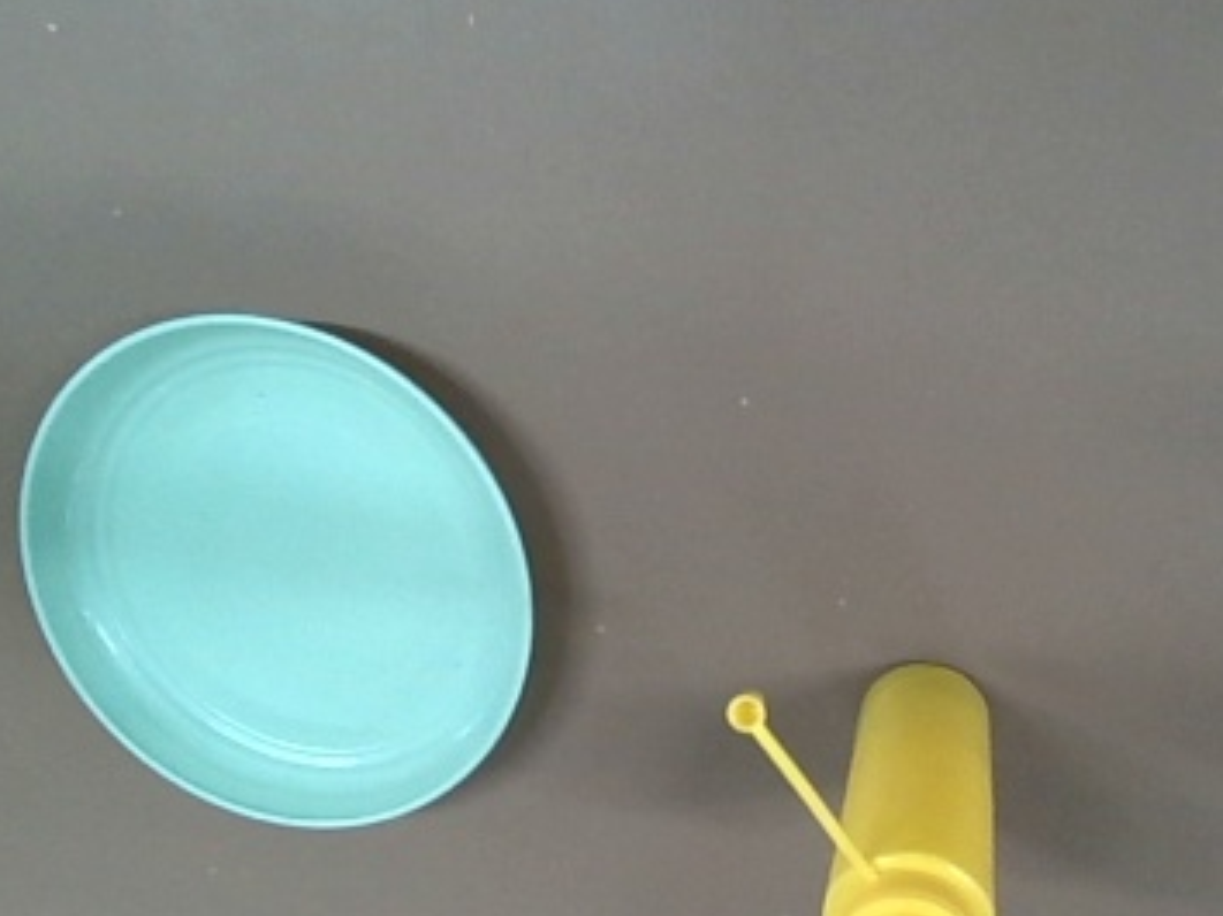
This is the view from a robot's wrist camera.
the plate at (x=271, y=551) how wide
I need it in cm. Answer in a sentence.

I'd put it at 19.8 cm.

